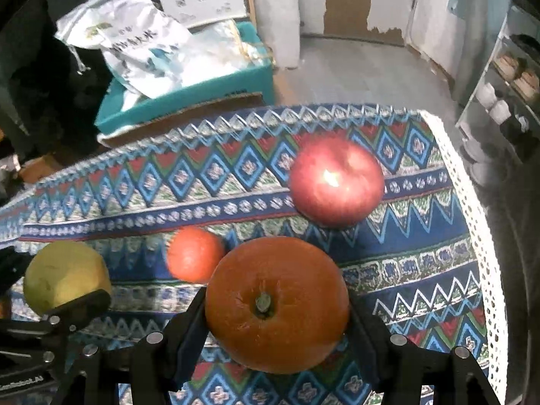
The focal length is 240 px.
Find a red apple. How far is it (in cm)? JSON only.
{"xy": [335, 178], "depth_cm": 14.8}
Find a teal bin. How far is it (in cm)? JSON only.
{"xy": [255, 79], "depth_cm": 33.9}
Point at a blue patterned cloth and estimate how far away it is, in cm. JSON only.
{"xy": [217, 175], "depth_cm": 22.5}
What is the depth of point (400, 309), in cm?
16.4
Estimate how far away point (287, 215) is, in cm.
21.1
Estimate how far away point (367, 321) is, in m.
0.083
